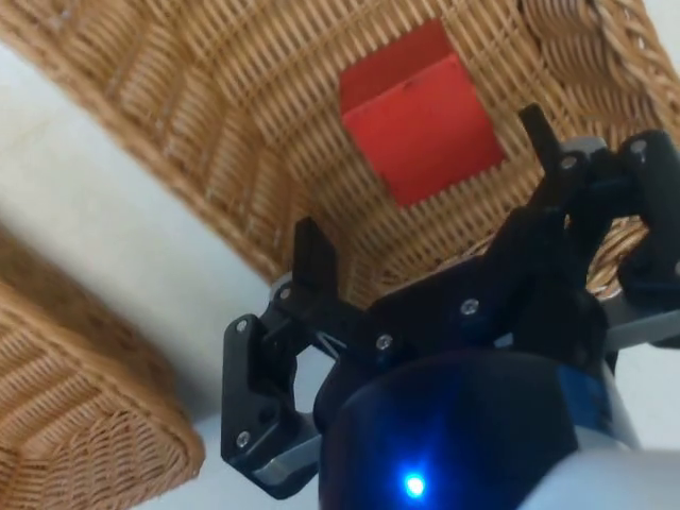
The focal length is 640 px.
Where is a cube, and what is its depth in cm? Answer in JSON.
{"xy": [419, 112], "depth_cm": 25.2}
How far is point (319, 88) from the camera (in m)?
0.299
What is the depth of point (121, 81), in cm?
25.6
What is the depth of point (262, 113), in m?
0.304
